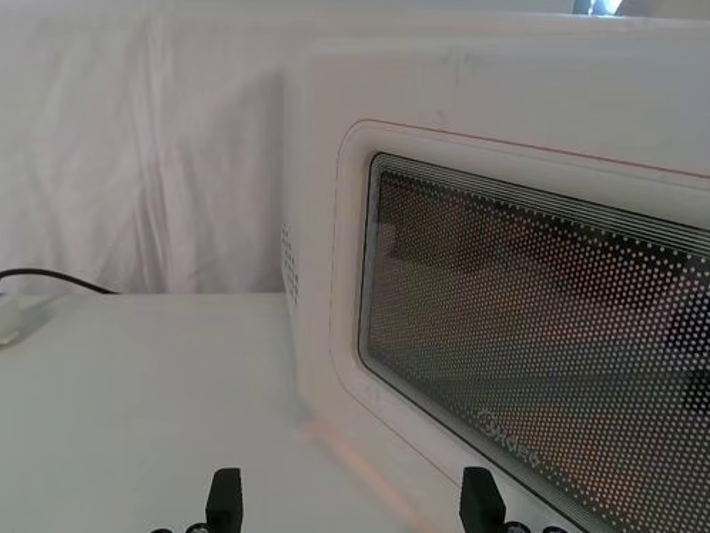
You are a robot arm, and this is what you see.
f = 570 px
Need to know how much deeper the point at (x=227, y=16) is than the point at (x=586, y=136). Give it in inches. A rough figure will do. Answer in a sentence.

The extra depth of the point at (x=227, y=16) over the point at (x=586, y=136) is 16 in.

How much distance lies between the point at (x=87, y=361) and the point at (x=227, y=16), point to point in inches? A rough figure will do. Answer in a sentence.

Measured point to point, the point at (x=87, y=361) and the point at (x=227, y=16) are 15 in apart.

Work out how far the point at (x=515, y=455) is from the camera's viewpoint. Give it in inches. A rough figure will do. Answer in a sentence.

In camera coordinates, the point at (x=515, y=455) has a depth of 9 in.

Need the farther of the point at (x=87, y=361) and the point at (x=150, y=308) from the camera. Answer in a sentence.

Comparing the point at (x=150, y=308) and the point at (x=87, y=361), the more distant object is the point at (x=150, y=308).

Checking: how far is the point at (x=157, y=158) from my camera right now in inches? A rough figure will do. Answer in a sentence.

From the viewpoint of this photo, the point at (x=157, y=158) is 25 in away.

